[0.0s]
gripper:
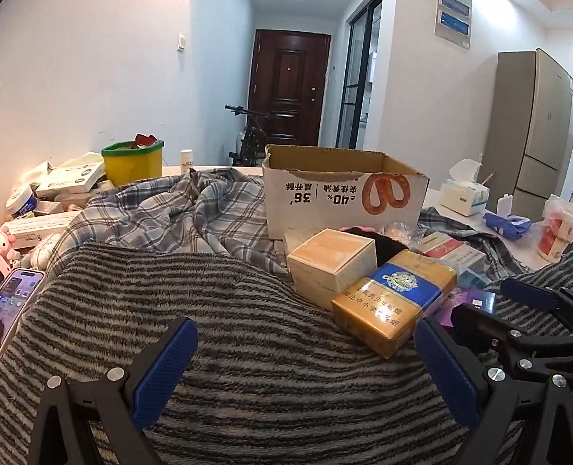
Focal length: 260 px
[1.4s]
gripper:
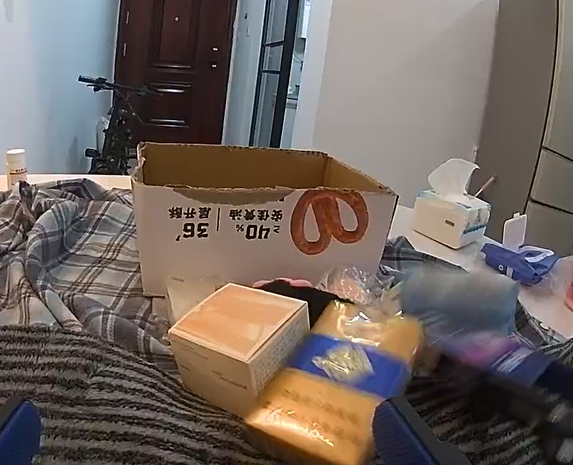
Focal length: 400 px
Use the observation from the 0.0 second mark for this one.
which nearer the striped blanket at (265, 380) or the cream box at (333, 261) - The striped blanket.
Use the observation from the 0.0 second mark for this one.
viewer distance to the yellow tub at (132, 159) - 45 cm.
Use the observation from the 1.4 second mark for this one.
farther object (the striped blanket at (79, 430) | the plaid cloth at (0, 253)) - The plaid cloth.
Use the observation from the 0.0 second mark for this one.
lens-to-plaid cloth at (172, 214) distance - 35 cm.
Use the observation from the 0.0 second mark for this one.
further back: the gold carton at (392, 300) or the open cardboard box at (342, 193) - The open cardboard box.
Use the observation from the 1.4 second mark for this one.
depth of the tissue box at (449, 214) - 58 cm.
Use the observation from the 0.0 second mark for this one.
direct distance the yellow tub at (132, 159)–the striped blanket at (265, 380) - 50 cm.
